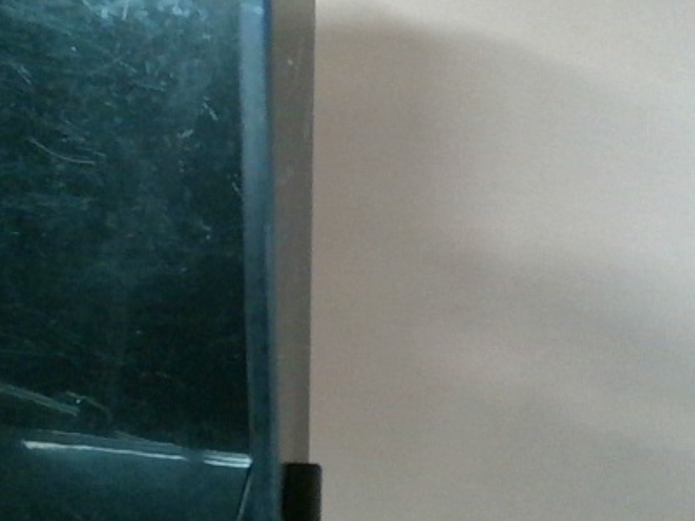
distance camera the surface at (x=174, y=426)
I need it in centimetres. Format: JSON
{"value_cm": 21.7}
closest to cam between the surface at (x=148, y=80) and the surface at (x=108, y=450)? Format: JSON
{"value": "surface at (x=148, y=80)"}
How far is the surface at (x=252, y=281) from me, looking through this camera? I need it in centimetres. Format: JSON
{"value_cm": 10.2}
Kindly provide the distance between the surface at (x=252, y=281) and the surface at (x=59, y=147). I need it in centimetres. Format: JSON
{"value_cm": 12.4}
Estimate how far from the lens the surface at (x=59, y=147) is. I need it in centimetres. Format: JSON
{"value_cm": 19.7}
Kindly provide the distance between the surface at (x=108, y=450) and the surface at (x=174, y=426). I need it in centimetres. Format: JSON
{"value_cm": 2.5}
